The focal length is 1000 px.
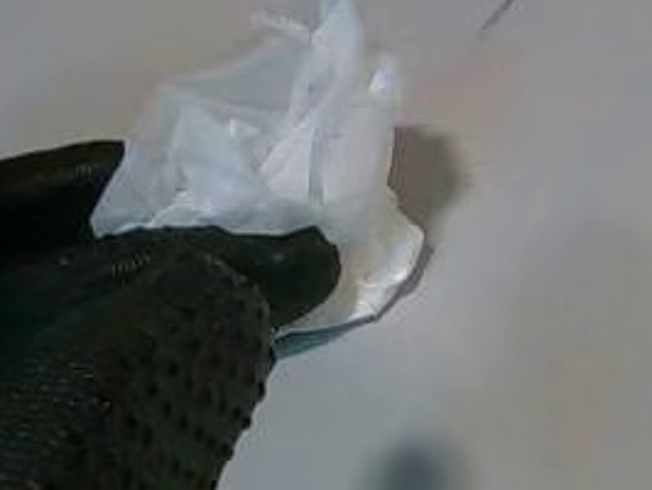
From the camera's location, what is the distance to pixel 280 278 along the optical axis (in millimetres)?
186

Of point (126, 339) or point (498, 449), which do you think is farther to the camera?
point (498, 449)

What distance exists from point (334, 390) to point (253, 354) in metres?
0.090

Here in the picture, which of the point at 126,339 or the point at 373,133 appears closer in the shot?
the point at 126,339

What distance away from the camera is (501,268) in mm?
192

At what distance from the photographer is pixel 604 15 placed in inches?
9.02

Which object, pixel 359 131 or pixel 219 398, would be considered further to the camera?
pixel 359 131

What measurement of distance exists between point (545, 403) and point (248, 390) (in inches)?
3.41

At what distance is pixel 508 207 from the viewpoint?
201 mm

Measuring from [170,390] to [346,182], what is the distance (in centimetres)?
11.1

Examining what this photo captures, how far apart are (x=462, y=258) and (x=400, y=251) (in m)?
0.012

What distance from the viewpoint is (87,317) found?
0.283 ft

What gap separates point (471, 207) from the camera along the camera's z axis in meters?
0.205

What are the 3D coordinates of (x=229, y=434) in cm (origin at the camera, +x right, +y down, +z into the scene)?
(-0.8, 1.7, 9.4)

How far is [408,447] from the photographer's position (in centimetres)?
17.5

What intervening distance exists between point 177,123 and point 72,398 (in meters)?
0.124

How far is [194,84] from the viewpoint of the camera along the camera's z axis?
0.194 meters

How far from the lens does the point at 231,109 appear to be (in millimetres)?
191

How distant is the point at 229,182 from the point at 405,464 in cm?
6.2

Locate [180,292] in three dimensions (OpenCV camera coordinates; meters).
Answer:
(-0.012, 0.004, 0.088)

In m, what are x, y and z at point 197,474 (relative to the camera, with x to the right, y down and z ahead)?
(-0.010, 0.019, 0.087)
